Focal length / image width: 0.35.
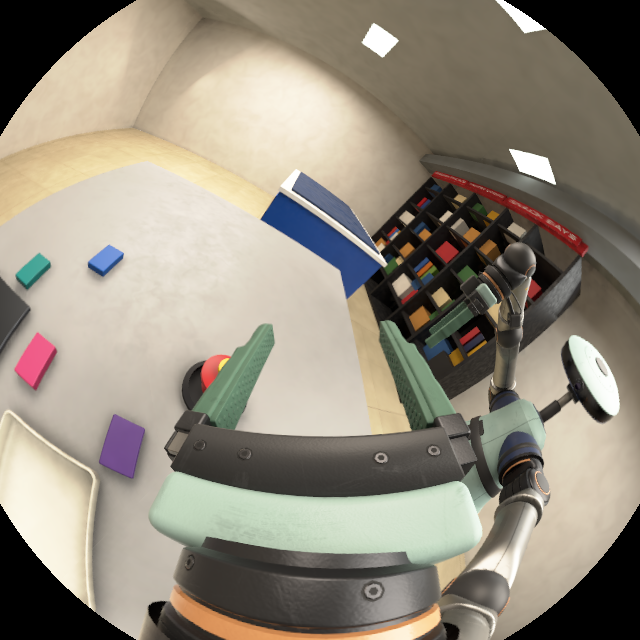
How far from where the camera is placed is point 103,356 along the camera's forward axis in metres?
0.177

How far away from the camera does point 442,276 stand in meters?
2.661

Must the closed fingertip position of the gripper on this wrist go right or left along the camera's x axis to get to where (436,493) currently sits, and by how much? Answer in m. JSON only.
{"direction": "right", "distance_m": 0.023}

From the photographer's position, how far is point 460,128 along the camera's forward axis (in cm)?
193.7

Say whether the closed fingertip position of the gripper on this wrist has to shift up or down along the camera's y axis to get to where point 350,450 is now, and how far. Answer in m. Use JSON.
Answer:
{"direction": "down", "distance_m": 0.026}

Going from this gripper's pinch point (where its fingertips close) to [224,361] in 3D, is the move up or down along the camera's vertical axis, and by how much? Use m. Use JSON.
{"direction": "down", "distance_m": 0.035}

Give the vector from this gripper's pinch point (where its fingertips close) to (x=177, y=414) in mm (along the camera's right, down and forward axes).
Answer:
(-174, 103, 42)

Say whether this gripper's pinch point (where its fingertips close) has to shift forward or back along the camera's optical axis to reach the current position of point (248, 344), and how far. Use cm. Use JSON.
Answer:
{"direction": "back", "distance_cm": 3.3}

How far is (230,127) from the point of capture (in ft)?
10.231

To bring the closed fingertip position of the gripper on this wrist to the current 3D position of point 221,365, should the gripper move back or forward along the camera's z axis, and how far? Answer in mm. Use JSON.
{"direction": "forward", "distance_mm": 48}

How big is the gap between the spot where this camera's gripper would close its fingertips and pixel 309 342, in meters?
0.296

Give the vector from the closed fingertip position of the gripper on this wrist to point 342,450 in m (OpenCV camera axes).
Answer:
(0.001, 0.026, -0.115)

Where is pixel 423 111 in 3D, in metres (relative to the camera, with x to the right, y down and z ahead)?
(1.721, -3.468, 2.236)

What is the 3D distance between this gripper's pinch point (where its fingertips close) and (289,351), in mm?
251

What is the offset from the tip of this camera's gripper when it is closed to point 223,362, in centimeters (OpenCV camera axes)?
(-10.8, 3.6, 5.2)

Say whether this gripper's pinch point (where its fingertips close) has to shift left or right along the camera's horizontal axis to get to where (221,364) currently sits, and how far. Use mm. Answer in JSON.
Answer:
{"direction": "left", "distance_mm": 109}

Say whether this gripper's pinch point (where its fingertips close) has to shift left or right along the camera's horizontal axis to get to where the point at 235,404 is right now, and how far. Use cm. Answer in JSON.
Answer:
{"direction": "left", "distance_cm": 4.5}
